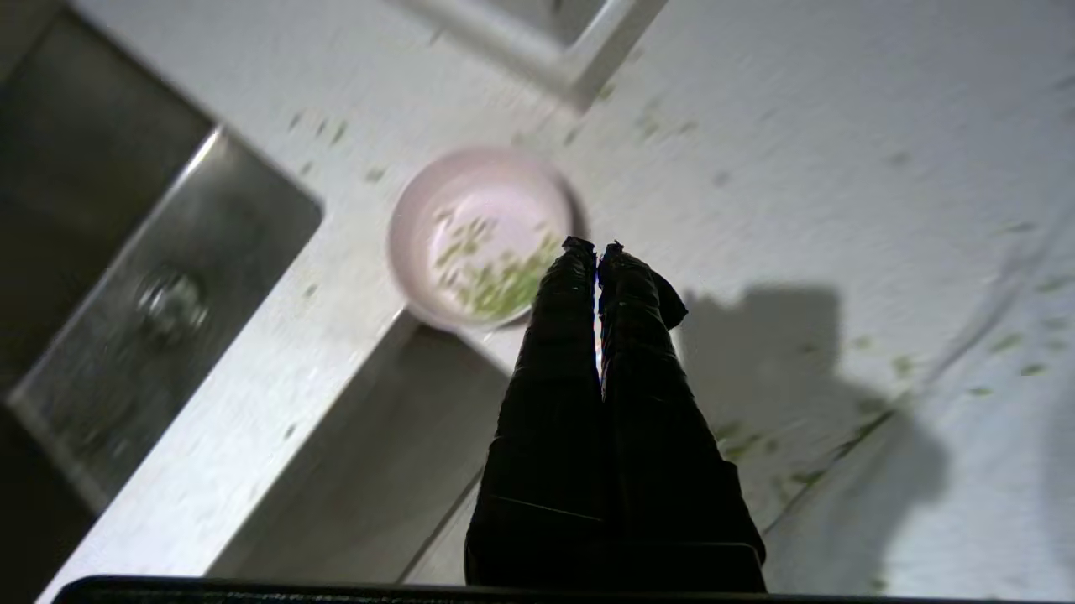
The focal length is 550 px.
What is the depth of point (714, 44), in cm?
41.4
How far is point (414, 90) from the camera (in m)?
0.452
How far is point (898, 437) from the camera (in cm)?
32.5
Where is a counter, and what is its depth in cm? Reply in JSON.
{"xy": [797, 127], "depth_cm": 38.7}
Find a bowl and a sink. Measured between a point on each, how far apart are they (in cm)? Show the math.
Bowl: pixel (483, 235), depth ~ 41.1 cm
Sink: pixel (159, 294), depth ~ 71.5 cm
Offset across the image ~ 45.9 cm
Depth offset = 71.5 - 41.1 = 30.4 cm
Straight-line distance = sqrt(offset across the image**2 + depth offset**2) = sqrt(45.9**2 + 30.4**2) = 55.1 cm
